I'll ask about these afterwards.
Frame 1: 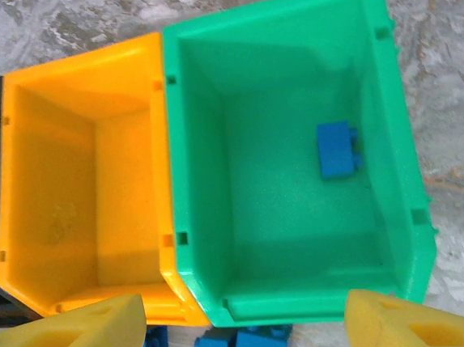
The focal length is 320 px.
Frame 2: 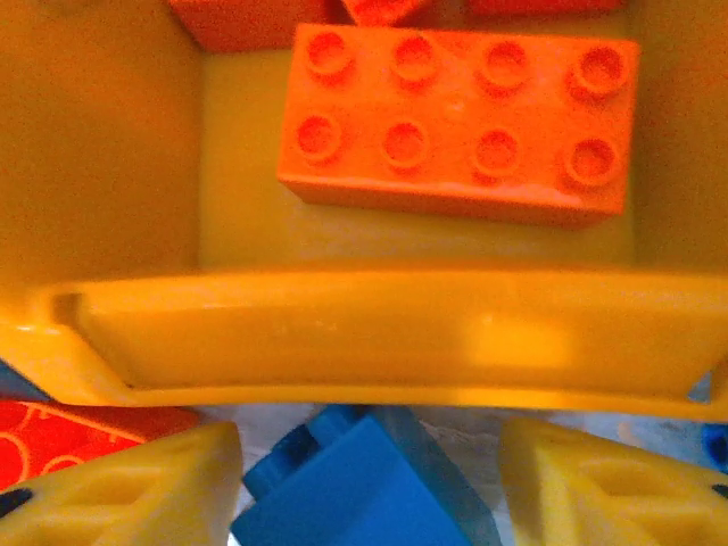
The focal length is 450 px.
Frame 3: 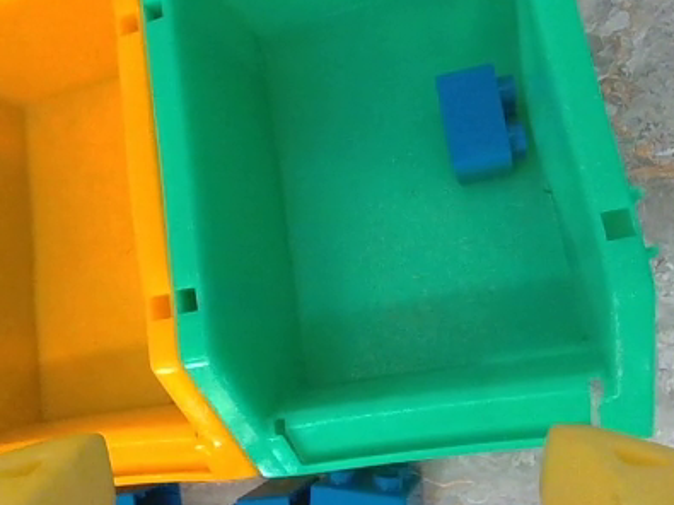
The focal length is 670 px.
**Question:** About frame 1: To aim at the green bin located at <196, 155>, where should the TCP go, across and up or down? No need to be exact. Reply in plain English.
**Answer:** To center the green bin located at <196, 155> on the tool axis, the gripper moves 3 cm to the left and 1 cm up.

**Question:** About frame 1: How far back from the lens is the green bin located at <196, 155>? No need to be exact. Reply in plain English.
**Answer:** The depth of the green bin located at <196, 155> is 18 cm.

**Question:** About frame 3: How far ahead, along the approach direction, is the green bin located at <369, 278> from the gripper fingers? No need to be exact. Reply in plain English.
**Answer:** Projected onto the approach axis, the distance from the fingertips to the green bin located at <369, 278> comes to 14 cm.

